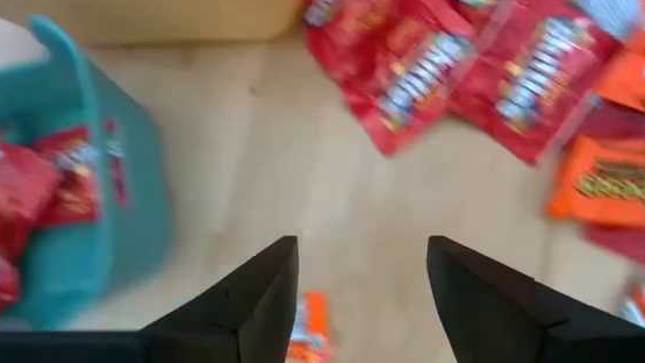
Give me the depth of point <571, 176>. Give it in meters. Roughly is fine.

0.20 meters

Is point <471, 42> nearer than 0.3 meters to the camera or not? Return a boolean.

true

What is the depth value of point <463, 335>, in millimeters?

82 millimeters

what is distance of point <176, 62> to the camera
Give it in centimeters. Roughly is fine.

25 centimeters

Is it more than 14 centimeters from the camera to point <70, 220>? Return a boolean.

true

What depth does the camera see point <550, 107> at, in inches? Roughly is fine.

8 inches

